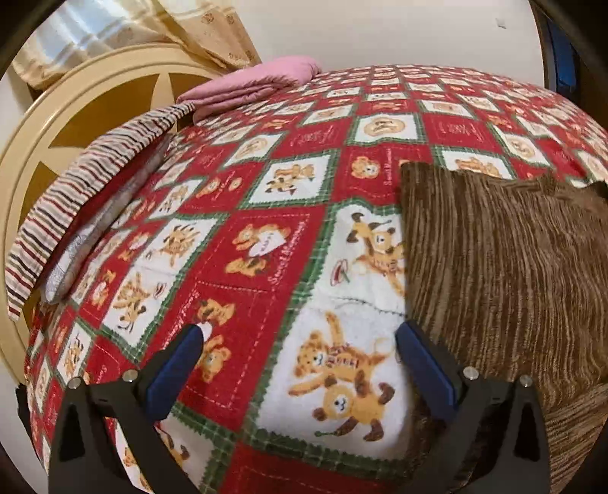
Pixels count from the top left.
[INFO] camera-nearest of the red bear-print bedspread at pixel (266, 246) and the folded pink cloth at pixel (259, 81): red bear-print bedspread
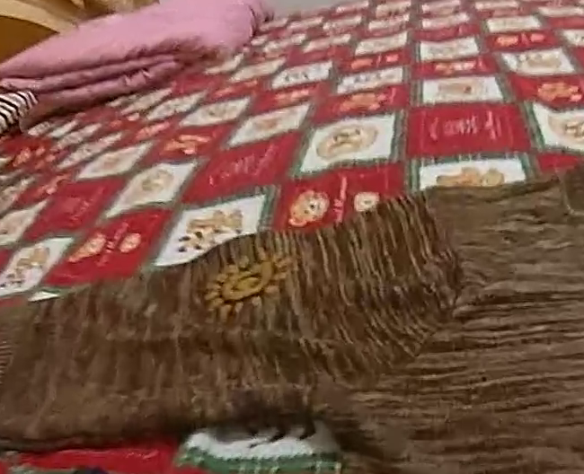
[INFO] camera-nearest of the bed at pixel (448, 63) and the point at (278, 335): point at (278, 335)
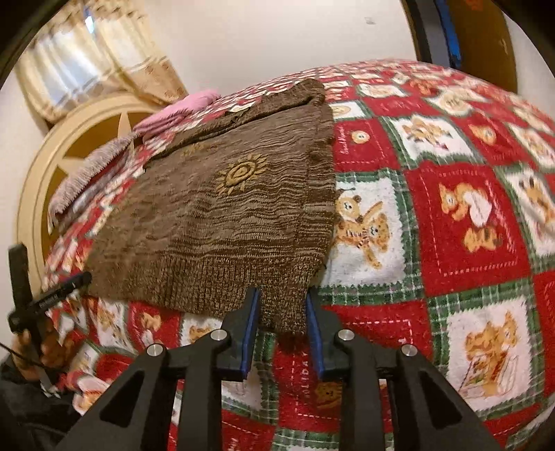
[INFO] camera-nearest of the brown knitted sweater at pixel (225, 215) and the point at (168, 161): brown knitted sweater at pixel (225, 215)
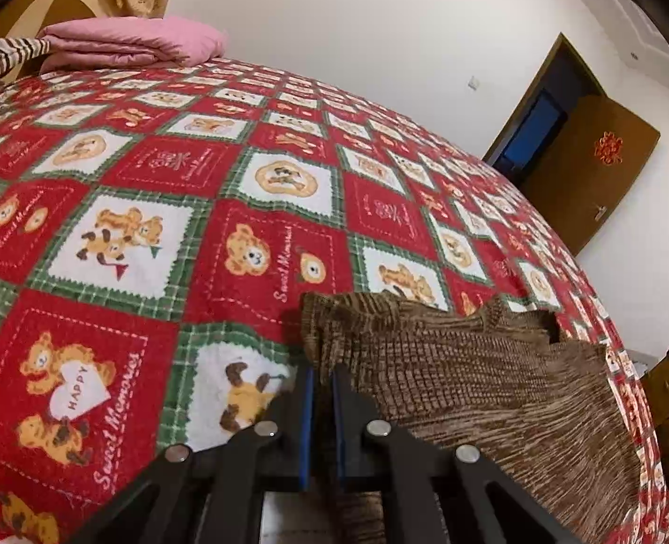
[INFO] camera-nearest of the red teddy-bear bedspread at pixel (93, 327) and the brown ribbed knit garment at pixel (470, 383): red teddy-bear bedspread
